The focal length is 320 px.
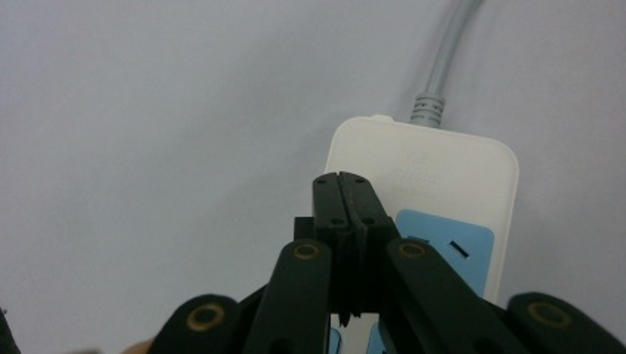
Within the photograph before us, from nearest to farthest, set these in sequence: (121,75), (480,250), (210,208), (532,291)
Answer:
1. (480,250)
2. (532,291)
3. (210,208)
4. (121,75)

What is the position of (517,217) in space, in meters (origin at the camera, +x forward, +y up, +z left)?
(0.141, -0.018, -0.092)

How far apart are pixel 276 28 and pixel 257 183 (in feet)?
0.292

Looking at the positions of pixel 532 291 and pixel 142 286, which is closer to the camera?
pixel 532 291

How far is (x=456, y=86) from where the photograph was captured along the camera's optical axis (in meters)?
0.156

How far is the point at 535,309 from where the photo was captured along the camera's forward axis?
2.22 inches

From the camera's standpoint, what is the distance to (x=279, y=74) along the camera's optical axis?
176 millimetres

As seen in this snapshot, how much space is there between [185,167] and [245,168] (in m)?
0.036

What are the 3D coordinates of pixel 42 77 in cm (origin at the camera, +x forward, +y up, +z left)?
(21.0, 6.6, 17.8)

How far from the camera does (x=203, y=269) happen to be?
0.549ft

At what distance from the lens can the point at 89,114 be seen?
19.8 centimetres

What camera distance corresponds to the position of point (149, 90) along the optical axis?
19.2cm

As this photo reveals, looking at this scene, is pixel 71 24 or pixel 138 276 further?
pixel 71 24

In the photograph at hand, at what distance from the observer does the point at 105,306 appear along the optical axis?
17.5 cm

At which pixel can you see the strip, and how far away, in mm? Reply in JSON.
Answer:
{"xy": [443, 167], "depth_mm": 124}

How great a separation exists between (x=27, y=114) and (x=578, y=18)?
1.044ft

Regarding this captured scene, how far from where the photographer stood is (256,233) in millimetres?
165

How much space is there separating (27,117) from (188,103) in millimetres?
116
